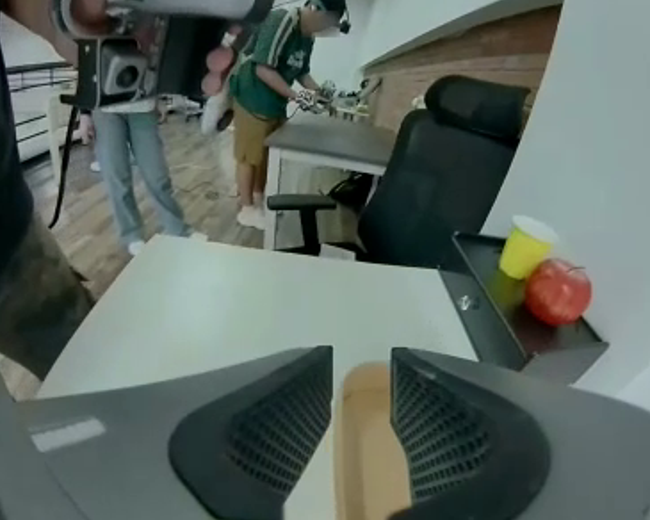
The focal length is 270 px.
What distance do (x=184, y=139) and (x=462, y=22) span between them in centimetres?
365.3

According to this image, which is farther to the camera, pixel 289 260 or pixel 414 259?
pixel 414 259

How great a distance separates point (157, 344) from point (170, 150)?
3448 millimetres

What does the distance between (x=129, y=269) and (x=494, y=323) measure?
0.474m

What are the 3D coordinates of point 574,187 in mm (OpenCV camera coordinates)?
(366, -94, 289)

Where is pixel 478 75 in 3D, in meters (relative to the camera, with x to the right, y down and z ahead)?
(0.620, -0.743, 0.828)

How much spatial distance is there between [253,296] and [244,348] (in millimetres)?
74

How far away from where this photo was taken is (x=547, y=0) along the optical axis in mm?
351

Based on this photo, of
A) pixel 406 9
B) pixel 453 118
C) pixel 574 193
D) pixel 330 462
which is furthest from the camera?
pixel 406 9

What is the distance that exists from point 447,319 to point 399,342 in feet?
0.298

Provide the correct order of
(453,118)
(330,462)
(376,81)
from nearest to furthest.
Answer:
1. (330,462)
2. (453,118)
3. (376,81)

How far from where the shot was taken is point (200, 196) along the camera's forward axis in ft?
7.097

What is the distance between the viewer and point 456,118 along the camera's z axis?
675 millimetres

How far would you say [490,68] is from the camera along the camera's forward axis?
741 millimetres

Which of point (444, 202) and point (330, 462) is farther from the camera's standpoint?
point (444, 202)

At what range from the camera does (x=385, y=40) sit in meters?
2.100

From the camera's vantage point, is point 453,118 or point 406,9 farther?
point 406,9

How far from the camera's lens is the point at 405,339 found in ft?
1.070

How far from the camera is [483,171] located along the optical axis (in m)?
0.615

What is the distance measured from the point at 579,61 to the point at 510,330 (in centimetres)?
43.8

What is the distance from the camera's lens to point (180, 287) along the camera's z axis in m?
0.335

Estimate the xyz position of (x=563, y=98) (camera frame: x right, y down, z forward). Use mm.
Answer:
(392, -255, 291)

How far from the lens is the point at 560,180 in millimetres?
317
